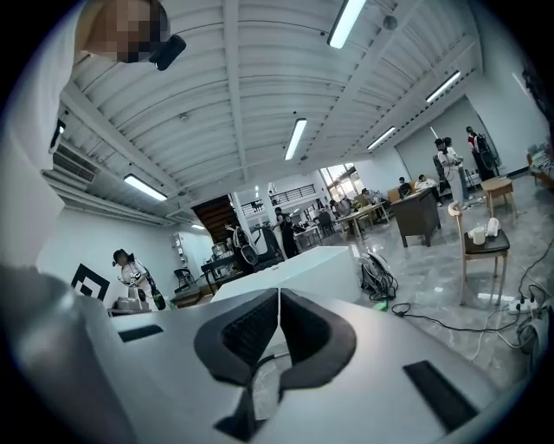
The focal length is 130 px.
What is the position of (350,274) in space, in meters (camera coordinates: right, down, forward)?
(0.727, 0.509, 1.185)

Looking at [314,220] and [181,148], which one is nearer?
[181,148]

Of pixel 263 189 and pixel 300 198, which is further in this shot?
pixel 300 198

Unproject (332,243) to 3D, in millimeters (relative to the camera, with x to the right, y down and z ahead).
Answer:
(1714, 600, 3923)

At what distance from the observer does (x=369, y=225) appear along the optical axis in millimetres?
4016

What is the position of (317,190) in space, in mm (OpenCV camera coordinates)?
(1359, -1177, 4391)

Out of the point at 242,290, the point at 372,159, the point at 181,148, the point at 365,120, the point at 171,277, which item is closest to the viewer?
the point at 242,290

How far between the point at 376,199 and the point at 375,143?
185.7 centimetres

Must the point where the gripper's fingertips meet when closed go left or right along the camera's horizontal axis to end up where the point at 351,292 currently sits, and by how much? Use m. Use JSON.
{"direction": "right", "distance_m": 0.754}

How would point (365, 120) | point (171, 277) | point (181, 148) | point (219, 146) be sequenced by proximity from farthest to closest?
point (171, 277)
point (365, 120)
point (219, 146)
point (181, 148)

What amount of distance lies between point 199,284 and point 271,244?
276.5cm

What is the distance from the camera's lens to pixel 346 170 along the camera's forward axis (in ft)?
14.122

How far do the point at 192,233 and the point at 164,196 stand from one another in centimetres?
318.0

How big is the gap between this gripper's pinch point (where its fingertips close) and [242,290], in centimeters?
124.5

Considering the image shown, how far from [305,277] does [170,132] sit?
2661 mm

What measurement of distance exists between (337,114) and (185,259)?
6313 mm

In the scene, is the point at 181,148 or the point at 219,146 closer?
the point at 181,148

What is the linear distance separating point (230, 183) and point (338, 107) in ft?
10.628

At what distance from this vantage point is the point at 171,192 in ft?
8.179

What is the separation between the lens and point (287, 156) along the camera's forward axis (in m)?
2.865

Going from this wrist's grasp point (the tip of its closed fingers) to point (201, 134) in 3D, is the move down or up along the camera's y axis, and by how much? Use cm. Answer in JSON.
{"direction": "up", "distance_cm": 154.7}

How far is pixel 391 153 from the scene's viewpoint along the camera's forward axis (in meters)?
3.457

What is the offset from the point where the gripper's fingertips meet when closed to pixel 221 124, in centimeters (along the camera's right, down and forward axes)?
(-92.4, -167.9, 163.2)

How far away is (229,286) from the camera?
144.2 centimetres

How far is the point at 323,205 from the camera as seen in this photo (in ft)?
14.010

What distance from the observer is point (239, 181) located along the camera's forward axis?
143.96 inches

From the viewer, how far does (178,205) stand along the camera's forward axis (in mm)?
3407
